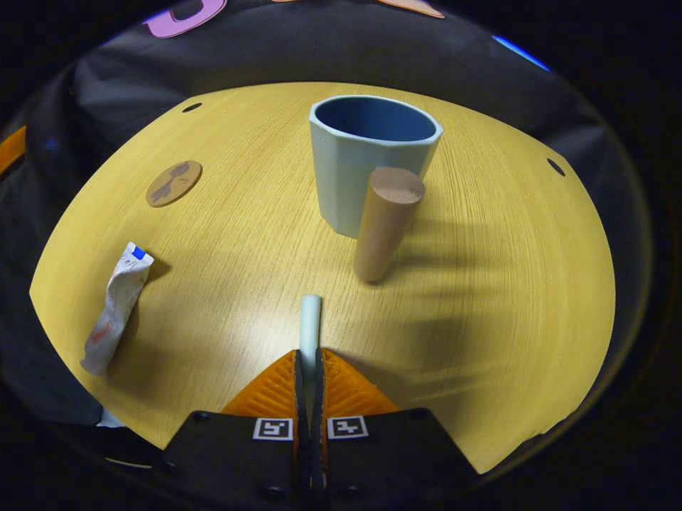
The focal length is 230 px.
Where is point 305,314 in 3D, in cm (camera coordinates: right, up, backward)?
(-2.4, -4.6, -14.8)

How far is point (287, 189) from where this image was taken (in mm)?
207

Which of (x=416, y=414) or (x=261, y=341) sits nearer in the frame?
(x=416, y=414)

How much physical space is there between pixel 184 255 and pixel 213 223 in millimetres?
44

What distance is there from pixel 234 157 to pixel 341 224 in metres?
0.180

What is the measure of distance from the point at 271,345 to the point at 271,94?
0.504 metres

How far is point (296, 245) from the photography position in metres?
0.179

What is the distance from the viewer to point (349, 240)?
0.183 metres

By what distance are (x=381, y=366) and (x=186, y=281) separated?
17.3cm

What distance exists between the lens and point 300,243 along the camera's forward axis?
0.180 meters

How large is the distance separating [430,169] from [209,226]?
0.241 metres

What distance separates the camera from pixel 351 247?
180 mm

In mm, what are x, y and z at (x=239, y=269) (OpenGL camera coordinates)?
(-80, -12, -167)

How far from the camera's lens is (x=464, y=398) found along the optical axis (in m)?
0.125

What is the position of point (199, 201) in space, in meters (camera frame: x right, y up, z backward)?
(-0.146, 0.067, -0.200)

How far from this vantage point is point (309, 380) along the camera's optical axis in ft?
0.401

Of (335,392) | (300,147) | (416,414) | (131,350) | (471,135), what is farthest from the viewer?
(471,135)

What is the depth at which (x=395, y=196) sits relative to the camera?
3.14 inches

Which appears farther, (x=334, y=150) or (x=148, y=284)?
(x=148, y=284)

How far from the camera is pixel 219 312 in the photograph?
0.150 m

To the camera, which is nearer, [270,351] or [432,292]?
[270,351]

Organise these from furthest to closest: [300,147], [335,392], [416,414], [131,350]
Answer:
[300,147] > [131,350] > [335,392] > [416,414]

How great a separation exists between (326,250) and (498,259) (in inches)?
6.44
